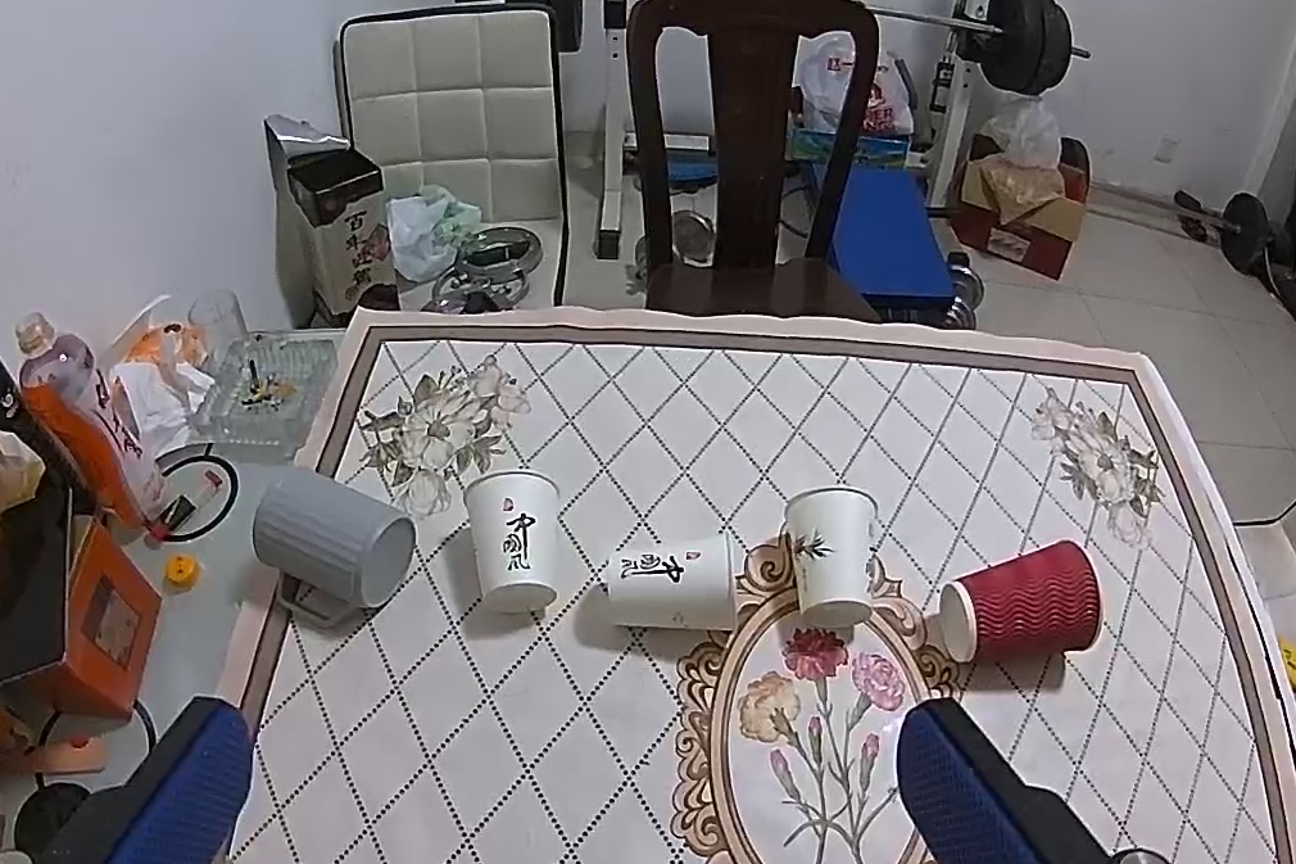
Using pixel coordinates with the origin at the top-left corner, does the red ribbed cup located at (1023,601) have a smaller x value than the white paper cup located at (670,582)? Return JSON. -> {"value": "no"}
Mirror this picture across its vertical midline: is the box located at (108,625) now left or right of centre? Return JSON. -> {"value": "right"}
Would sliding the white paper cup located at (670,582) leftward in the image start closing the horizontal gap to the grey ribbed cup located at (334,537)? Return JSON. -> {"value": "yes"}
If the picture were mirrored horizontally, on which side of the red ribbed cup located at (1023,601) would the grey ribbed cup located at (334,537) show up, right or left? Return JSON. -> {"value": "right"}
